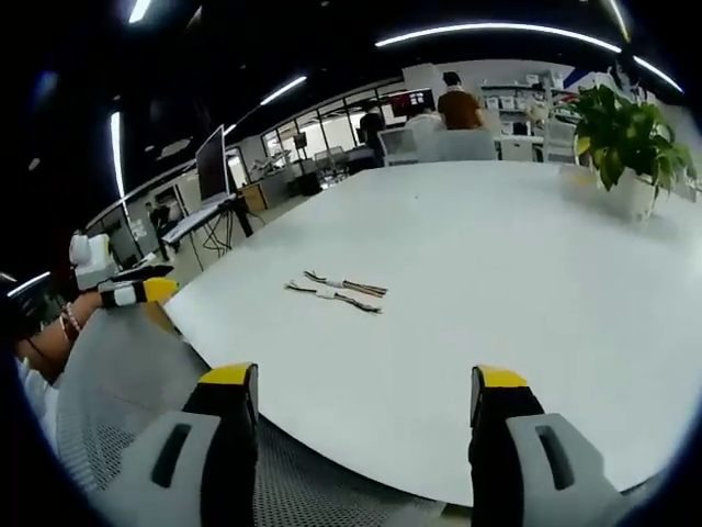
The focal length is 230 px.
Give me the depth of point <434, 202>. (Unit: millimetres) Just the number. 549
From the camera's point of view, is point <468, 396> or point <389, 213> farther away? point <389, 213>
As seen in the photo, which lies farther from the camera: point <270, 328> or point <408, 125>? point <408, 125>
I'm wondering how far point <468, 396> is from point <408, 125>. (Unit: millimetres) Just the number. 2545
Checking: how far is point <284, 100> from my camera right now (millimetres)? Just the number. 4528
